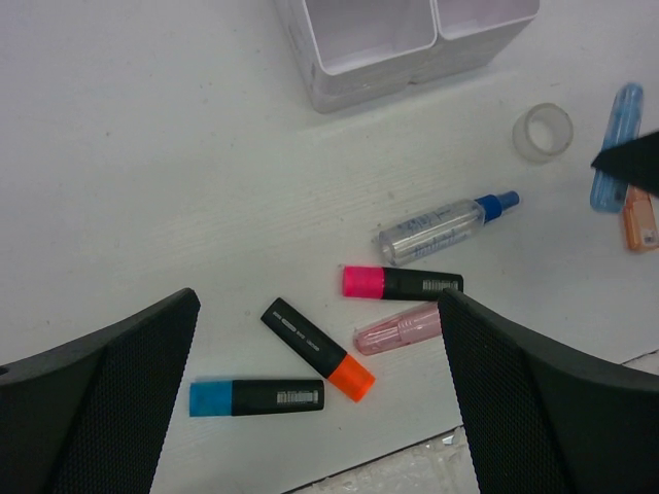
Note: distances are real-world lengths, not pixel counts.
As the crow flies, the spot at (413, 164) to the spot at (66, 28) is 13 in.
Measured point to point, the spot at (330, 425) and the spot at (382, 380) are 2 in apart.
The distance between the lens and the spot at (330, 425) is 13 in.
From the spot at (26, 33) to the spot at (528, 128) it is 18 in.
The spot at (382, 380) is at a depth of 13 in.
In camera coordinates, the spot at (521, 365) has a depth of 3 in.
